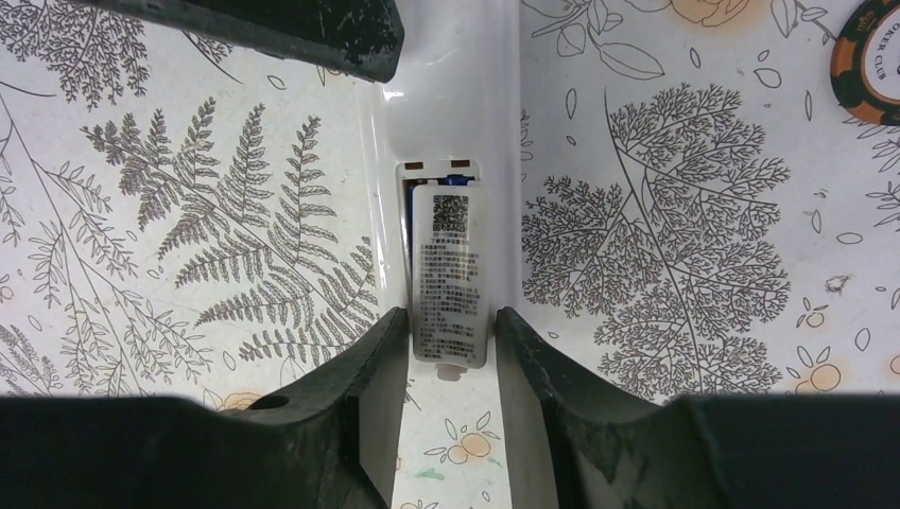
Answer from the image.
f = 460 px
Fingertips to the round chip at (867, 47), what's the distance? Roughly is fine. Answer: 14 centimeters
